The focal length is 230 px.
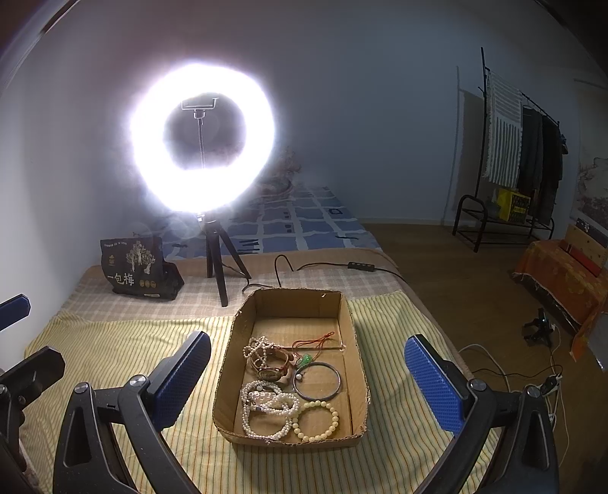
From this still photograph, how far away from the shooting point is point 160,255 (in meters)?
0.43

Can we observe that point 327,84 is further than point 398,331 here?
Yes

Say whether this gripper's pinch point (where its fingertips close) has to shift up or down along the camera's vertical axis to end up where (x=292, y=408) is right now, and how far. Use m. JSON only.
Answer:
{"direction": "down", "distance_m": 0.146}

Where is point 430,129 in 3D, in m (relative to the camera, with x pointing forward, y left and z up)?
(1.480, -1.017, 1.097)

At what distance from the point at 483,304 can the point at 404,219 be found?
43.91 inches

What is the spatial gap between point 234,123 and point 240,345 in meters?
0.37

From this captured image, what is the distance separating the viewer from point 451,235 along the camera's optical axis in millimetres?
1722

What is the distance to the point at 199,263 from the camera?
0.61 metres

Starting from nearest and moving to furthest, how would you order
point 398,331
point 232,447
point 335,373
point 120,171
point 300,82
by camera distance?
point 232,447, point 335,373, point 398,331, point 120,171, point 300,82

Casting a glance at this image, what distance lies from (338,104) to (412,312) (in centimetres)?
154.5

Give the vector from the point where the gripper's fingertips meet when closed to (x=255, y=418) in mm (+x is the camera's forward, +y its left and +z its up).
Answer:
(121, 66, -164)

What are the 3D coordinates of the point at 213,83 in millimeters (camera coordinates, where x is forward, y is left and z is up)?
(290, 160, 311)

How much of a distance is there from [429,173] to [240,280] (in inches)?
72.30

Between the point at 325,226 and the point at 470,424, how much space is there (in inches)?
34.99

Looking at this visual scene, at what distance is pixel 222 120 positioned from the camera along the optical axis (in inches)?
13.28

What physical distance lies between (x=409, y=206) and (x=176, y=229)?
69.01 inches

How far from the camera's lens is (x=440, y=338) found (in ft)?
1.19

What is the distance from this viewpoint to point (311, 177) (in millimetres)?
1624

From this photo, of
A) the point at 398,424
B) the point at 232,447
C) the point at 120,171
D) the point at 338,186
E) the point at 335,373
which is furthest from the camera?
the point at 338,186

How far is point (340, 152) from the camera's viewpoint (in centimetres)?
155.2

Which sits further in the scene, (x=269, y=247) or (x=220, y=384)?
(x=269, y=247)

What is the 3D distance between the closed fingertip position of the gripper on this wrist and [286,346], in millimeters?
255

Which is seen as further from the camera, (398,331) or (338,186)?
(338,186)

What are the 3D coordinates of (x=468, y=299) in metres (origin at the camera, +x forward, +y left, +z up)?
(0.987, -0.840, -0.181)

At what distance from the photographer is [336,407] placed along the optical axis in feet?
0.88

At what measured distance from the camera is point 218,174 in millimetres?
390

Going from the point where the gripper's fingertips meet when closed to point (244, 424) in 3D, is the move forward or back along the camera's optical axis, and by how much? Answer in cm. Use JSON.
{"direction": "forward", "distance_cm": 10.7}
